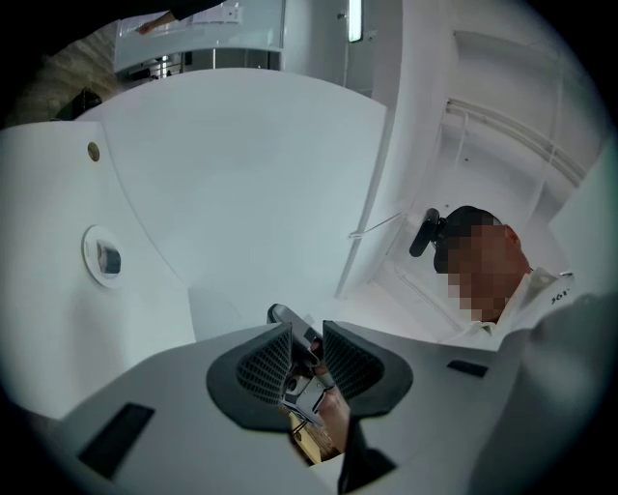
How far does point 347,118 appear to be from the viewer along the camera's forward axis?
63.7 cm

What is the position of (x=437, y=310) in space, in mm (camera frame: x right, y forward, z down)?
(2163, 1879, 1065)

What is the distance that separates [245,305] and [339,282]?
4.356 feet

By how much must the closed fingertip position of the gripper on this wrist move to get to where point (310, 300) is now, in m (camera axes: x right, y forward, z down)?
(0.000, 1.671, 0.609)

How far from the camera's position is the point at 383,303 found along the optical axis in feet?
8.07

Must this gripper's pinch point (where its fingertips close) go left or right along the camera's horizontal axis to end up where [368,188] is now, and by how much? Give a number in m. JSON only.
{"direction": "right", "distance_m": 0.483}

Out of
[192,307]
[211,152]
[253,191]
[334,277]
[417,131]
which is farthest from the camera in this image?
[334,277]

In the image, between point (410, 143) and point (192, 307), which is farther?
point (410, 143)

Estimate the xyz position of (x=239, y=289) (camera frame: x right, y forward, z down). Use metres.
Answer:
(-0.483, 0.932, 0.289)

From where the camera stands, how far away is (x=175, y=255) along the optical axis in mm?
540

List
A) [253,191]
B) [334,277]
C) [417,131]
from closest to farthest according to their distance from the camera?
[253,191], [417,131], [334,277]

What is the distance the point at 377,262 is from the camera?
2.31 meters

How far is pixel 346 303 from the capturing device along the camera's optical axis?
2.39 metres

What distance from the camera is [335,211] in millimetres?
1052

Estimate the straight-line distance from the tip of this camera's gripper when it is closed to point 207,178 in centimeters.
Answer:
63.1

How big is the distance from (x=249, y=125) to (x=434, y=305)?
10.276ft

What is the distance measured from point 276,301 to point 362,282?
178.5cm

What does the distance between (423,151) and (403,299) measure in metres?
2.40

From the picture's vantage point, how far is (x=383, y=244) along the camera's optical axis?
6.562ft

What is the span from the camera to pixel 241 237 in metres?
0.72

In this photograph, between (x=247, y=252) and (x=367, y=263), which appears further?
(x=367, y=263)

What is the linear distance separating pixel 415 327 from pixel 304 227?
9.204ft

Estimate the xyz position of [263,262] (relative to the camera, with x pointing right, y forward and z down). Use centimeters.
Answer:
(-30.4, 92.1, 9.5)

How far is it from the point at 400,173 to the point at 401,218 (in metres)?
0.81

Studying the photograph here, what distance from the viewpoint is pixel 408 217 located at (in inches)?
75.78

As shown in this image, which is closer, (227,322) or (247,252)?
(247,252)

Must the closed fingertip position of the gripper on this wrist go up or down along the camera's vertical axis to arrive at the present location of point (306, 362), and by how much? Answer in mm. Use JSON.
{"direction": "down", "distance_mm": 122}
